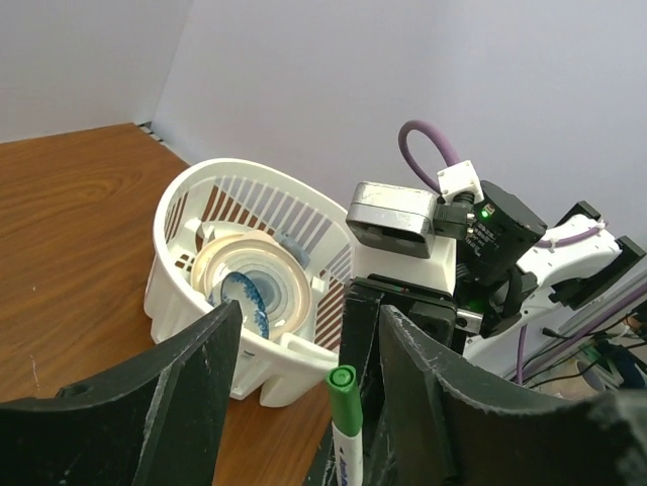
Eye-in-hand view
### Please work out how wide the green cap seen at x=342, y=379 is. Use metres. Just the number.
0.011

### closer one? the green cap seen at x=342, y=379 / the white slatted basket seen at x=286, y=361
green cap

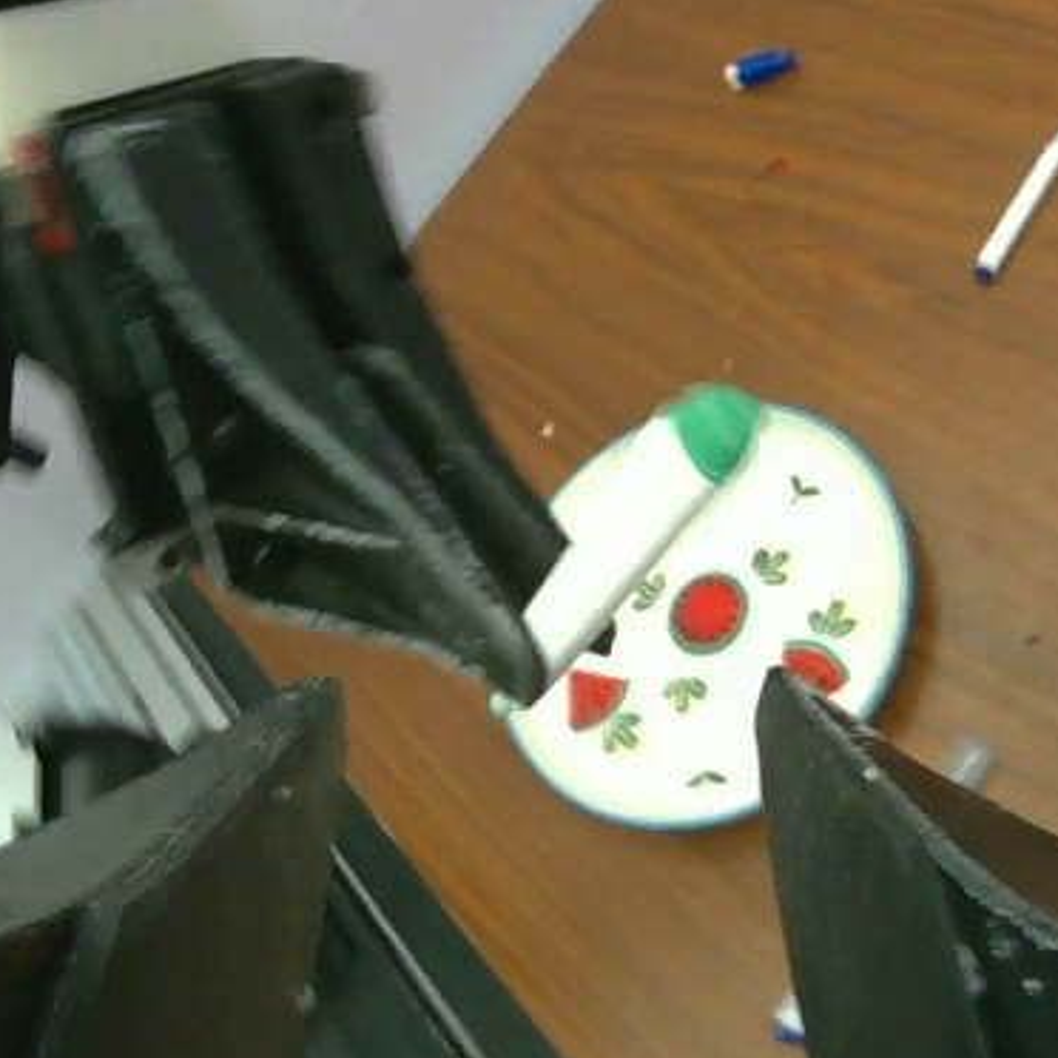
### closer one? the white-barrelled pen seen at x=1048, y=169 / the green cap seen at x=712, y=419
green cap

